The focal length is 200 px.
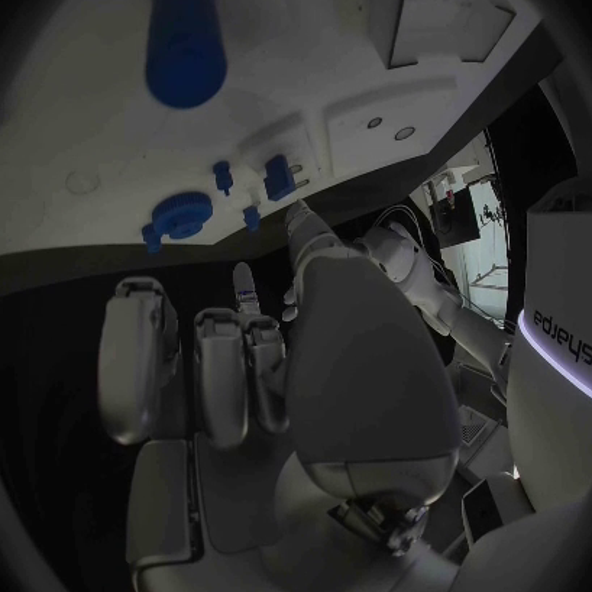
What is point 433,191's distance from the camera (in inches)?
50.87

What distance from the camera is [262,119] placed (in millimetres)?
106

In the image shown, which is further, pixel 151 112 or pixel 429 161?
pixel 429 161

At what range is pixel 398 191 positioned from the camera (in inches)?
17.07

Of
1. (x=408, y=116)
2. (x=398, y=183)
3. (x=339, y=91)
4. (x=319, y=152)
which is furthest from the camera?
(x=398, y=183)

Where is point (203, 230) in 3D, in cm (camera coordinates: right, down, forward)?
(-13.2, -7.4, 25.4)

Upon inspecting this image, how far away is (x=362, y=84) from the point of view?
0.09 metres

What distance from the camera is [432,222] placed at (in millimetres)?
1369

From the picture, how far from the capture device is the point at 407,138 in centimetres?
16.0

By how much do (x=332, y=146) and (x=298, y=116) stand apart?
52mm

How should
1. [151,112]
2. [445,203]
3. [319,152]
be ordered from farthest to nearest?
1. [445,203]
2. [319,152]
3. [151,112]

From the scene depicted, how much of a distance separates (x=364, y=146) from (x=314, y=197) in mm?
146

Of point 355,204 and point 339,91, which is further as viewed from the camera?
point 355,204

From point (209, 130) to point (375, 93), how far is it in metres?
0.11

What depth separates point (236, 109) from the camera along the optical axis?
89 mm

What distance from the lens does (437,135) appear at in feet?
0.54

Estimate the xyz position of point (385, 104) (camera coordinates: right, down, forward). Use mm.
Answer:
(67, -113, 109)

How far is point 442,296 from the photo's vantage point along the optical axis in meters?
0.46

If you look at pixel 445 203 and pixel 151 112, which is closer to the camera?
pixel 151 112

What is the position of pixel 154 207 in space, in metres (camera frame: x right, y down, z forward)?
(-0.127, -0.063, 0.141)

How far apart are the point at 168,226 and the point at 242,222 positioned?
14.5cm

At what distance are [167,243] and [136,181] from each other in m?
0.16

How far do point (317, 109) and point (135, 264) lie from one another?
30.3 centimetres
